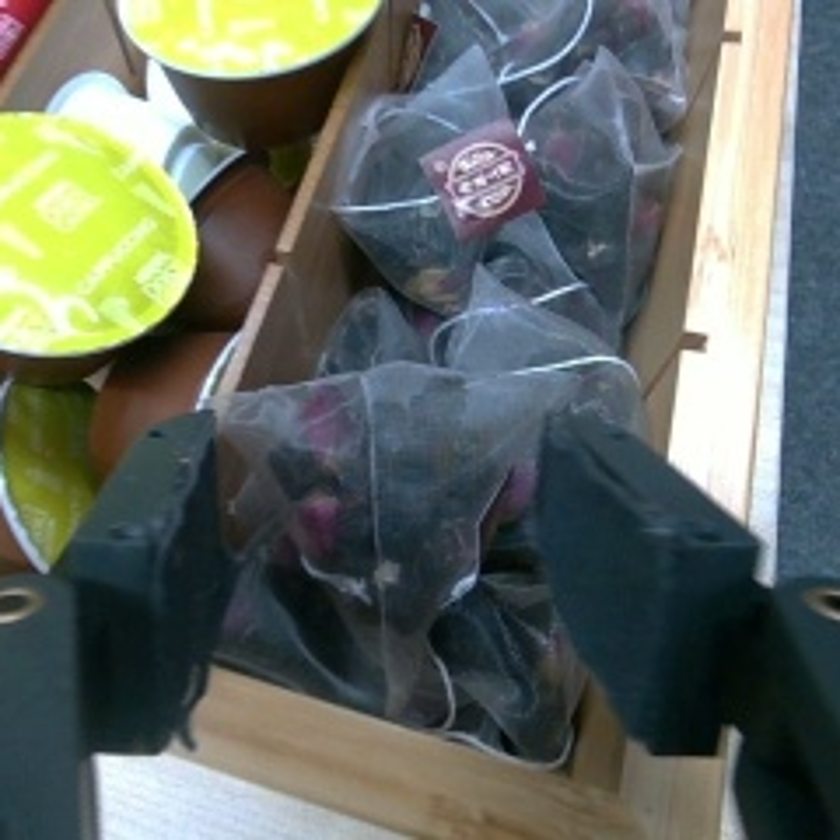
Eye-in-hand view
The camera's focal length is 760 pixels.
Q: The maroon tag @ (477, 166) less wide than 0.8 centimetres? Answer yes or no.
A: No
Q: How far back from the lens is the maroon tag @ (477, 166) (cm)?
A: The maroon tag @ (477, 166) is at a depth of 15.5 centimetres.
